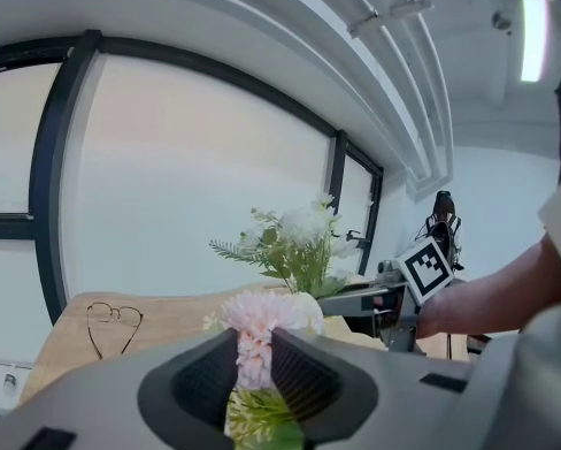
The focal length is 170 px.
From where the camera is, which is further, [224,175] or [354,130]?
[354,130]

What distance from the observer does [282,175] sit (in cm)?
110.3

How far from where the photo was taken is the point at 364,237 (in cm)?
192.9

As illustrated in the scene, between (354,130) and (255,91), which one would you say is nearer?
(255,91)

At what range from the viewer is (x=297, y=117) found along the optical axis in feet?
3.665

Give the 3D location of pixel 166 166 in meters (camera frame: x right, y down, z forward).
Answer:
(-0.511, -0.284, 0.675)

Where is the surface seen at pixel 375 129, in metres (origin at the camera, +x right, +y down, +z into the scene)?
(0.714, -0.708, 1.174)

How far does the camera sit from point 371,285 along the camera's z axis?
0.811 feet

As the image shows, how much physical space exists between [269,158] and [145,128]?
0.682 meters

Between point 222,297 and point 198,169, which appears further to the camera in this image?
point 198,169

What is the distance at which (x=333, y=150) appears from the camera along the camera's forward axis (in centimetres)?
133.9

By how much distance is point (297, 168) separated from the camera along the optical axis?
117.7 cm

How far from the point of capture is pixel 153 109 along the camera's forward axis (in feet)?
1.942

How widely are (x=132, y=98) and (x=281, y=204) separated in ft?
3.254

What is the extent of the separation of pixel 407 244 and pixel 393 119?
1741mm

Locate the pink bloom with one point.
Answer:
[256, 314]

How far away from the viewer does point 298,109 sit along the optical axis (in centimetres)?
104.4

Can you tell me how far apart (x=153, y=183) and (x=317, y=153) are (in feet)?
3.662
